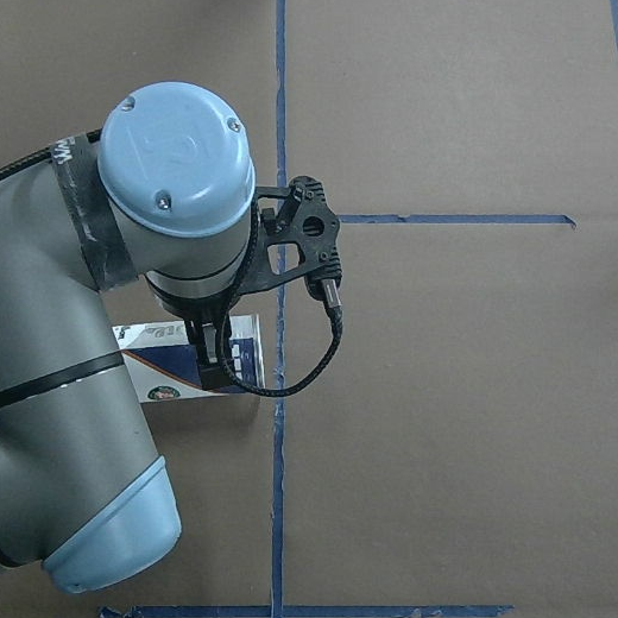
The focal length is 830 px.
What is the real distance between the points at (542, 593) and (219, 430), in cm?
33.9
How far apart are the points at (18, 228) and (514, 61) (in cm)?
73.0
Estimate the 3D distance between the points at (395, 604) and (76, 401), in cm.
45.4
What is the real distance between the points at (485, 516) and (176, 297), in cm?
40.1
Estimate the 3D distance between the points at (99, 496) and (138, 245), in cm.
12.9
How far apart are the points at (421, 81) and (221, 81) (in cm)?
23.1
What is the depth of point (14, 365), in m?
0.41
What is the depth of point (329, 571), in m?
0.77
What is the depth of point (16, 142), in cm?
93.1
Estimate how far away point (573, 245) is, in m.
0.89
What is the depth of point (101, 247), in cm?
42.7
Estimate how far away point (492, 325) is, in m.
0.86
